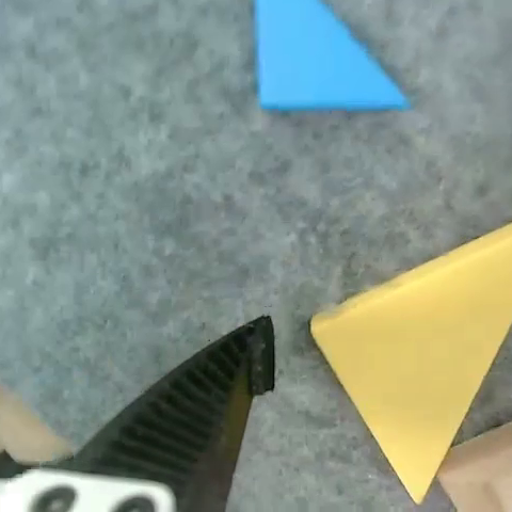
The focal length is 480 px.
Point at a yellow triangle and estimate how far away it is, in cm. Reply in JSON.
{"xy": [440, 356], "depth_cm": 14.1}
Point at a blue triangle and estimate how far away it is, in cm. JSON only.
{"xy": [310, 60], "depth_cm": 11.3}
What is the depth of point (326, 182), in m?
0.132
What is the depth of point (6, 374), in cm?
14.9
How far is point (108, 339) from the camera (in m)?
0.147
